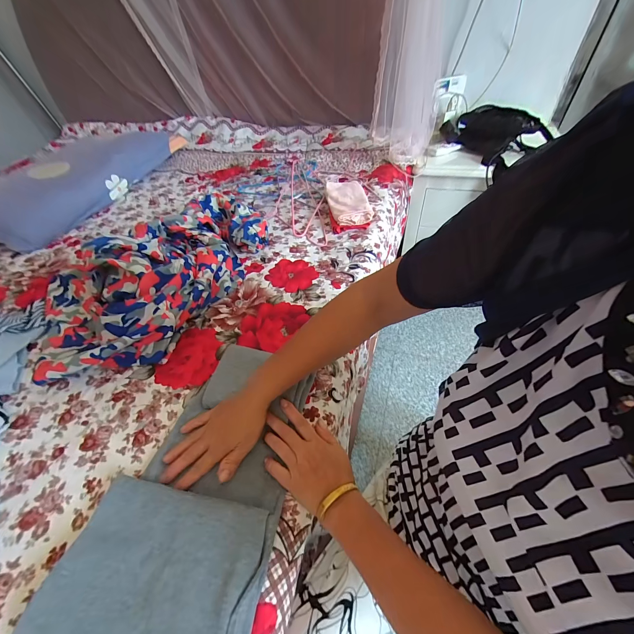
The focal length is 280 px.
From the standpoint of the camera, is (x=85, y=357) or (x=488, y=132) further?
(x=488, y=132)

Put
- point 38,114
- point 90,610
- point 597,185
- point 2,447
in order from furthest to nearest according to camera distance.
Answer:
1. point 38,114
2. point 2,447
3. point 90,610
4. point 597,185

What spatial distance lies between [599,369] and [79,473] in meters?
0.570

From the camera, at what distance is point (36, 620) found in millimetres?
271

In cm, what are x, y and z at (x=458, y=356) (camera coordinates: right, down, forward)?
(52.1, 14.6, 104.1)

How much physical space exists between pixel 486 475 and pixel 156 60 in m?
1.619

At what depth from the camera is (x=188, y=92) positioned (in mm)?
1188

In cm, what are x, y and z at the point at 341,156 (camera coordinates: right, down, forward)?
(9.0, -59.9, 105.5)

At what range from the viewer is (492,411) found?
0.730ft

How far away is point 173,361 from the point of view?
51.0 centimetres

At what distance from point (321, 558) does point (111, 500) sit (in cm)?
27.7

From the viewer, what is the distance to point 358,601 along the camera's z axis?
323 mm

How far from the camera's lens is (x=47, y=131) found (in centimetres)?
160.4

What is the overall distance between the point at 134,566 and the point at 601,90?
1.834 metres

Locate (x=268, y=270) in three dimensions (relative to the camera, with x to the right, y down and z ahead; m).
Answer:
(-0.113, -0.109, 0.667)

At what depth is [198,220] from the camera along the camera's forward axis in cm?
65.3

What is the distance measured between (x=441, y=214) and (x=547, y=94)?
0.610 meters

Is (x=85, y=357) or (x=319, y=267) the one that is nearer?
(x=85, y=357)

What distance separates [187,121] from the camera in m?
1.282

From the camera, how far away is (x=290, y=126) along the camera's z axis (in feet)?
4.000

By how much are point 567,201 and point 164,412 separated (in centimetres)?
52.5

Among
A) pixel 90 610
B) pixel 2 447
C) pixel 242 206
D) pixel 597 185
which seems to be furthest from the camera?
pixel 242 206

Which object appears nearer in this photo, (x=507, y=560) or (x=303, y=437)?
(x=507, y=560)
